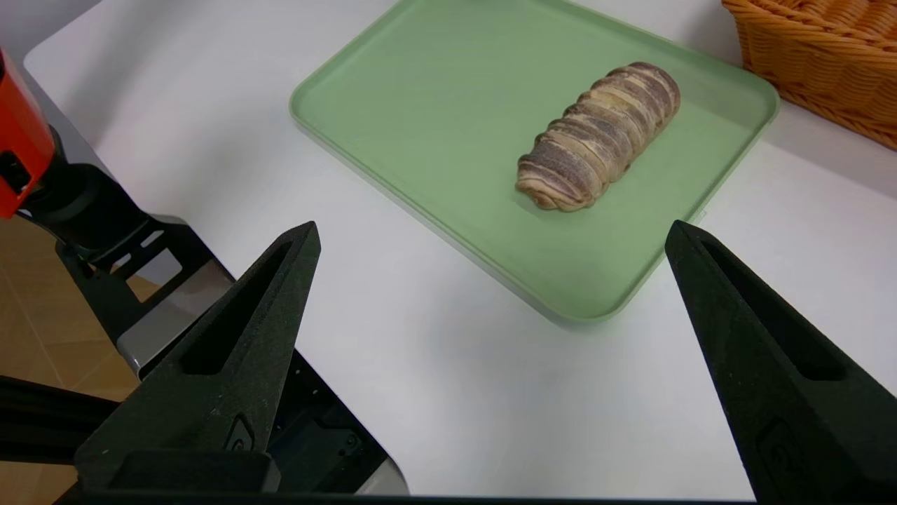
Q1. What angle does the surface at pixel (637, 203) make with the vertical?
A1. ~89°

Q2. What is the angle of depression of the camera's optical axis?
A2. ~61°

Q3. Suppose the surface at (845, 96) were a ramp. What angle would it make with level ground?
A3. ~69°

